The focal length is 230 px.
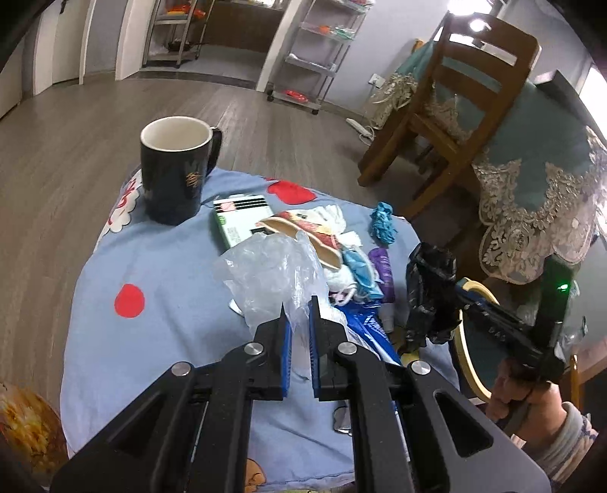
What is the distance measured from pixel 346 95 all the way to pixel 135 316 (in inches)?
70.55

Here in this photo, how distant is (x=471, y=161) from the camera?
19.29 inches

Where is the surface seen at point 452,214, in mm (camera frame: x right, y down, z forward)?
(969, -213, 1255)

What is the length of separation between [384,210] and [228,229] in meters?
0.274

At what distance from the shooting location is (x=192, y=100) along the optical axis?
976mm

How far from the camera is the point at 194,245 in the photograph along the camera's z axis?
257 mm

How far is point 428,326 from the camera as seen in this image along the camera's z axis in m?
0.230

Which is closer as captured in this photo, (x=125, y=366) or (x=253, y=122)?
(x=125, y=366)

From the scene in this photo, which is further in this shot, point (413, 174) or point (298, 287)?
point (413, 174)

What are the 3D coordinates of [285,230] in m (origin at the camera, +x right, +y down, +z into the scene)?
(-0.017, -0.018, 0.244)

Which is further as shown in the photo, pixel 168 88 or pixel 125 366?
pixel 168 88

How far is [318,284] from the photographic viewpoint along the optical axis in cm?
14.8

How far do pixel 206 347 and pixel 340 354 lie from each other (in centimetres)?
17.2

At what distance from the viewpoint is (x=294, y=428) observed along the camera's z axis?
0.176m

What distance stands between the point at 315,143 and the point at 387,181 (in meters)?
0.420

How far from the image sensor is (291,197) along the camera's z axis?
367 millimetres

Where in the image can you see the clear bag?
(273, 266)

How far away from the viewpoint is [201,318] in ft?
0.700
